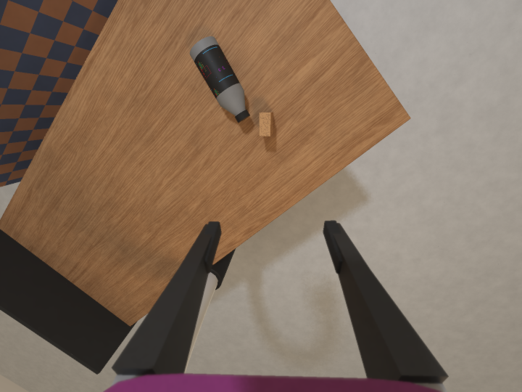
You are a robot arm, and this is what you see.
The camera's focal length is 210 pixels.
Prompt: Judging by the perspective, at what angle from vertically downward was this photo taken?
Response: Approximately 23°

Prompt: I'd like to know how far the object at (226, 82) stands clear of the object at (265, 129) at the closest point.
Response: Approximately 2.3 centimetres

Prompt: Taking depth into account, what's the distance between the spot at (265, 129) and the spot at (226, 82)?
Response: Approximately 11.2 centimetres

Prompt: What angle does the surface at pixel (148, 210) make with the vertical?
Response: Approximately 90°

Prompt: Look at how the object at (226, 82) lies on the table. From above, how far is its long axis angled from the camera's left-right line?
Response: Approximately 59°

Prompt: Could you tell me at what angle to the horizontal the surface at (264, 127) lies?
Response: Approximately 0°

